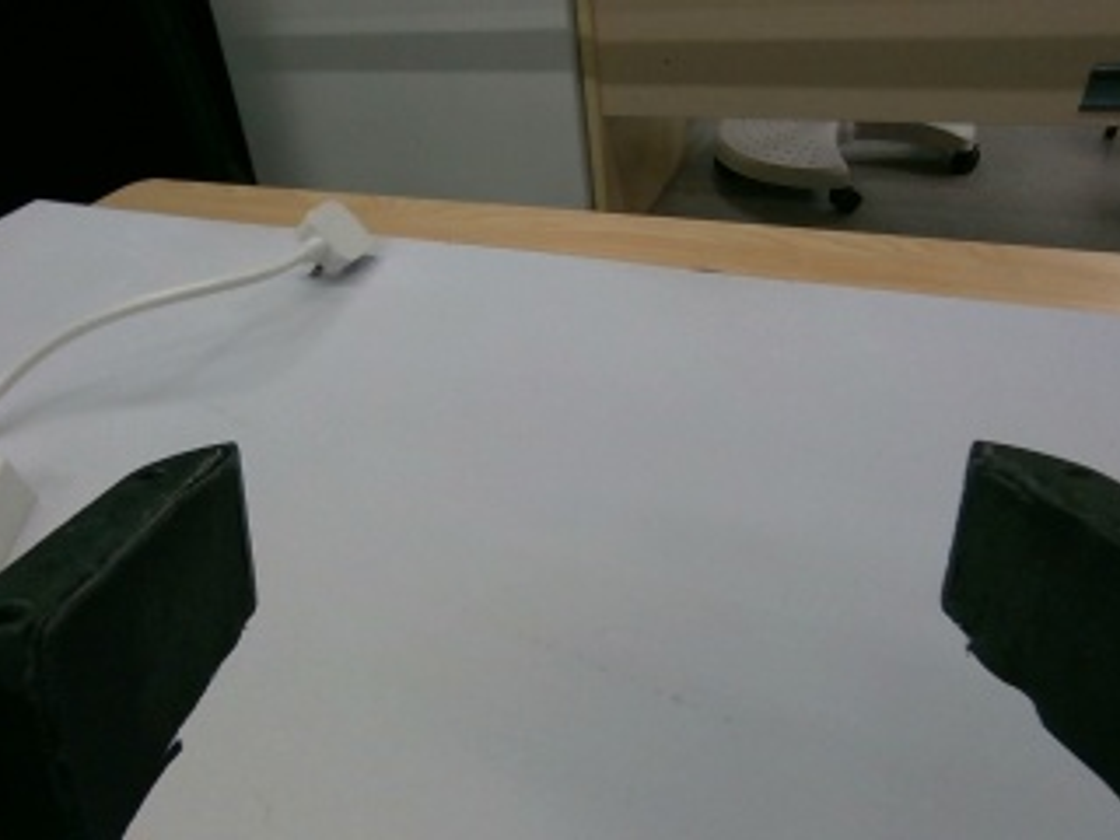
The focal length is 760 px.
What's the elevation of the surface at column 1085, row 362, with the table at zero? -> ~0.00 m
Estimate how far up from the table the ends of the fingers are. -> ~0.13 m
